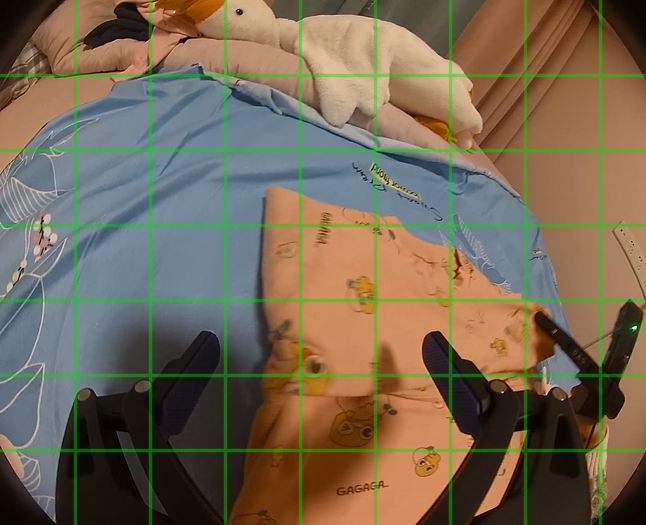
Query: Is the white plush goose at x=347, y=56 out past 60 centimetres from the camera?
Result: nope
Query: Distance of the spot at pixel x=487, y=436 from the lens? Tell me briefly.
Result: 4.3 centimetres.
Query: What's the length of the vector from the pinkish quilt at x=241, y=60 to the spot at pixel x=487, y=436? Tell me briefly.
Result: Straight line: 48.8 centimetres.
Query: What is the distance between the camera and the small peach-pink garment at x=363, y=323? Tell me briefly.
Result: About 14.1 centimetres.
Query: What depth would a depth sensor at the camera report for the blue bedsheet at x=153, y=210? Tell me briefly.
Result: 13.6 centimetres.
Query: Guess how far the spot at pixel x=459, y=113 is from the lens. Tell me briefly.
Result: I'd estimate 43.6 centimetres.
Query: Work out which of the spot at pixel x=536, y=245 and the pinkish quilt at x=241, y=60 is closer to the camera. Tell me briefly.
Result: The pinkish quilt at x=241, y=60 sits closer.
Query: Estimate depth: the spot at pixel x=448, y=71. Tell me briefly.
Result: Close to 37.8 centimetres.
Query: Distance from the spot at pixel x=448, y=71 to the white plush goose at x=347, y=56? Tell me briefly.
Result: Around 25.3 centimetres, point to point.
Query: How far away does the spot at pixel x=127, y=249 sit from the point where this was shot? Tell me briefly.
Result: Depth: 11.5 centimetres.
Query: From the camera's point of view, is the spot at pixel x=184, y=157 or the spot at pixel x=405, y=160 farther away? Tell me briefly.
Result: Probably the spot at pixel x=405, y=160.
